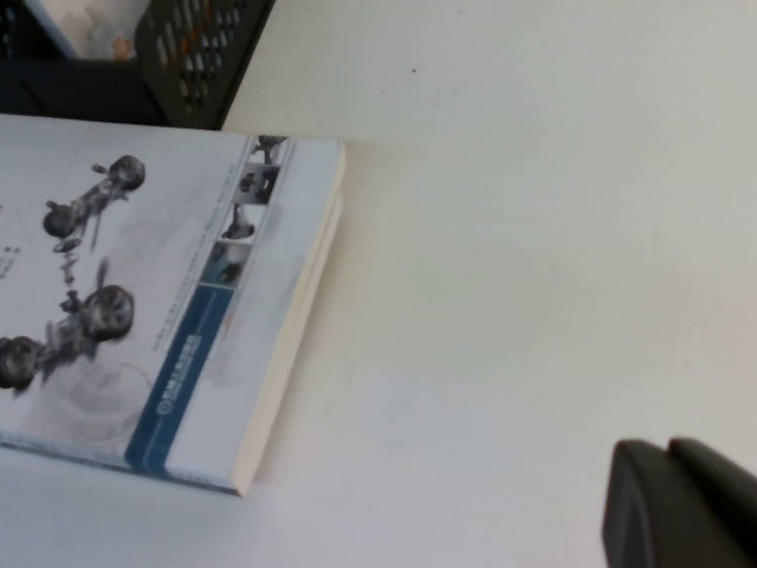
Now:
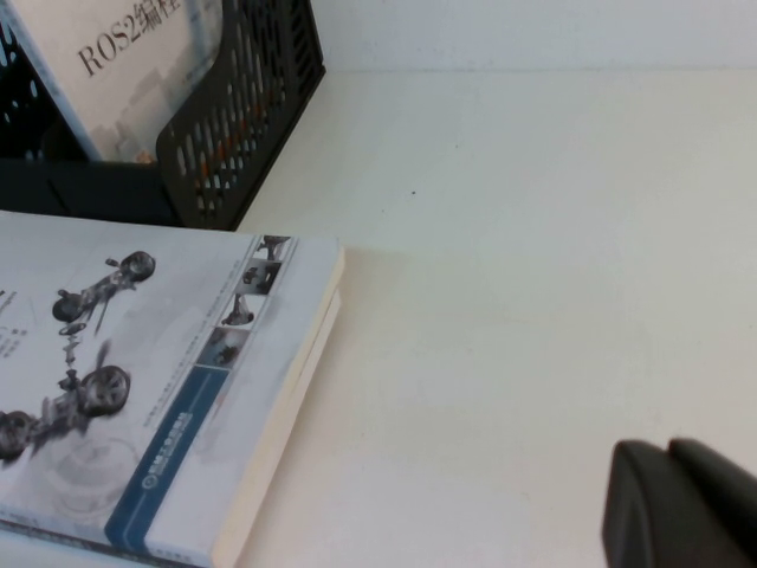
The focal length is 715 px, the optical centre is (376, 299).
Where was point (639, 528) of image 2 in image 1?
on the gripper
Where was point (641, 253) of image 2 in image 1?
[659, 140]
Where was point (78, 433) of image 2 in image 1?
[87, 359]
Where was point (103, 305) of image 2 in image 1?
[96, 218]
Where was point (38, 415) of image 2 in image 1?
[43, 341]
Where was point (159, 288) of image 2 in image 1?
[152, 197]
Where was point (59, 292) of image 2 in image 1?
[48, 204]
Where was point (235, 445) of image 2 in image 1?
[247, 368]
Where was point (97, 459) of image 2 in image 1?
[109, 385]
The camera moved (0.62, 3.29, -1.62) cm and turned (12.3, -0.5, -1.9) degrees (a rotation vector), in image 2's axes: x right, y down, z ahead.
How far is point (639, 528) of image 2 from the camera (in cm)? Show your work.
Same point in image 1: it moves with the camera, so can't triangulate
Depth by eye ≈ 10.0 cm
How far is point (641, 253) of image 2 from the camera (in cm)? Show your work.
Same point in image 1: (659, 140)
Lens distortion: small
Corrected for the turn = (659, 140) rotated by (-12.3, 0.5, 1.9) degrees = (662, 305)
Disparity in y = 305 - 253 = 52 px
Pixels from centre = 305 - 299 = 6 px
Depth = (focal length * move down - pixels from centre * move ahead) / disparity = (715 * 3.29 - 6 * (-1.62)) / 52 = (2352.35 - (-9.72)) / 52 = 2362.07 / 52 = 45.4 cm
